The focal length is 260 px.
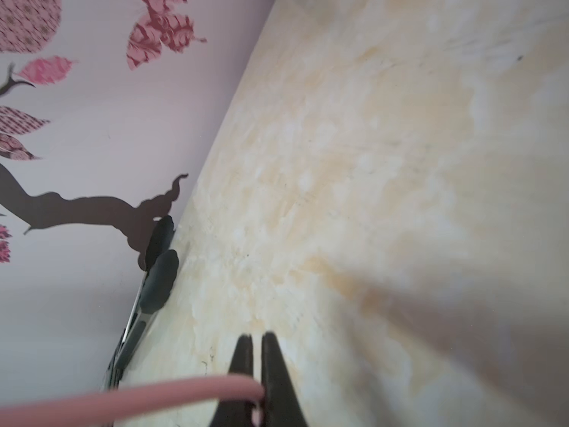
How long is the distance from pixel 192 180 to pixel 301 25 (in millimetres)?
337

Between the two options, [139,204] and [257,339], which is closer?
[257,339]

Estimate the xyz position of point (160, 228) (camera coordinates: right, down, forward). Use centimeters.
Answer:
(-21.3, 2.4, 41.8)

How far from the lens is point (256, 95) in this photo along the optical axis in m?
0.31

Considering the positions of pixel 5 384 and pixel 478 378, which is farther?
pixel 5 384

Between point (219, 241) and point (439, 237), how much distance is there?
200mm

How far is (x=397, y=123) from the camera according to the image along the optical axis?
0.417 feet

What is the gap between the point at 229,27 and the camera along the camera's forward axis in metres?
0.46

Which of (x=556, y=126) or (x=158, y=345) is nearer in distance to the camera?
(x=556, y=126)

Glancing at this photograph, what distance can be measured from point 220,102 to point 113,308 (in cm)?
44.6

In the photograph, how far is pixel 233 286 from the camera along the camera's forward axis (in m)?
0.20

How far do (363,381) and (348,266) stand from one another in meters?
0.04

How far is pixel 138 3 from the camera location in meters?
0.39

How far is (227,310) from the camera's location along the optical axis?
0.20m

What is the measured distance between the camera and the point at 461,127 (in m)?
0.10

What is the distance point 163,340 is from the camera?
0.29m

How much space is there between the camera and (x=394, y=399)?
0.09 m

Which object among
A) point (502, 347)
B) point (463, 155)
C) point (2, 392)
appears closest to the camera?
point (502, 347)

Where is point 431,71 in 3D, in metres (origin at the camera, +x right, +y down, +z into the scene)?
(0.066, -0.060, 0.121)

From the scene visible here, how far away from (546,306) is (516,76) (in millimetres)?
70

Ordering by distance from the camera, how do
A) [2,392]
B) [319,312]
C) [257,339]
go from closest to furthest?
1. [319,312]
2. [257,339]
3. [2,392]

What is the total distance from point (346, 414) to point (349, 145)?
117 mm

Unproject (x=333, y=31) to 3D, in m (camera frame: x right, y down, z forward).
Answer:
(0.038, -0.138, 0.206)
